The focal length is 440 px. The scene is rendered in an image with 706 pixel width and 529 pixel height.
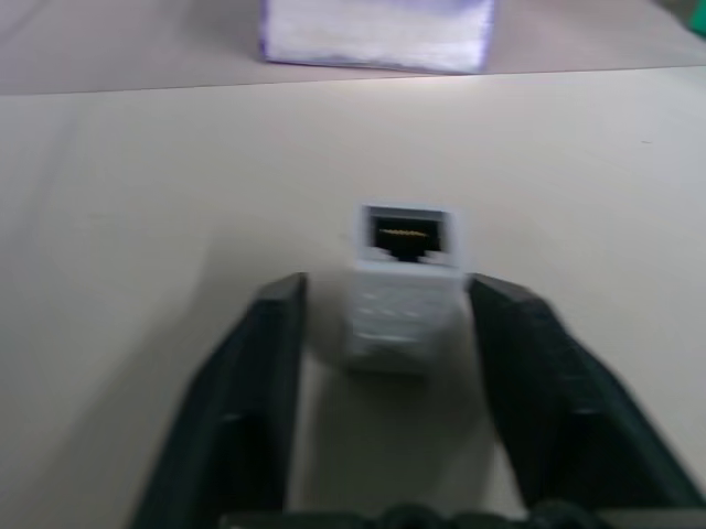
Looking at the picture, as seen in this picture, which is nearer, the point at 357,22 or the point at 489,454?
the point at 489,454

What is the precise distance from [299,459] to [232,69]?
0.492ft

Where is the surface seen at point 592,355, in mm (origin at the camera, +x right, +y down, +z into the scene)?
(38, 14, 69)

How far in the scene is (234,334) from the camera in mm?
76

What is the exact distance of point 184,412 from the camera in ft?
0.21

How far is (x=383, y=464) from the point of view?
0.08 metres

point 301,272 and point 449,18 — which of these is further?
point 449,18

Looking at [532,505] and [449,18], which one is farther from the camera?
[449,18]

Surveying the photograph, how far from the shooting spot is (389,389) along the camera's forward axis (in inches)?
3.71

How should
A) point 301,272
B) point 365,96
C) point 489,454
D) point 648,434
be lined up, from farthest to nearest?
1. point 365,96
2. point 301,272
3. point 489,454
4. point 648,434

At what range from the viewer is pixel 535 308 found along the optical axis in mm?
80

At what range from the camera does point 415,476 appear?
3.23 inches

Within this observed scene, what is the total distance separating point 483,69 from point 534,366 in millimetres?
152

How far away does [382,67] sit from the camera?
7.13 inches

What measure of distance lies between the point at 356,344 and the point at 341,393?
1.2cm

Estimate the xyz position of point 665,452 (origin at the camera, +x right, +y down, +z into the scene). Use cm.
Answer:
(4.4, 2.6, 6.1)

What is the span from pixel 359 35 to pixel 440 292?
0.13 m

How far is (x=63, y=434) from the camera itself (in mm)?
79

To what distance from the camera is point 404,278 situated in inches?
3.30

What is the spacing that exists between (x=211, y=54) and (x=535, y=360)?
0.574 ft

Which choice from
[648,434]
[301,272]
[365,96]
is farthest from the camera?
[365,96]

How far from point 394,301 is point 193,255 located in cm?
5.6

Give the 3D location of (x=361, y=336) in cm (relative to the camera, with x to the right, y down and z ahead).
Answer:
(0.2, 1.4, 8.9)
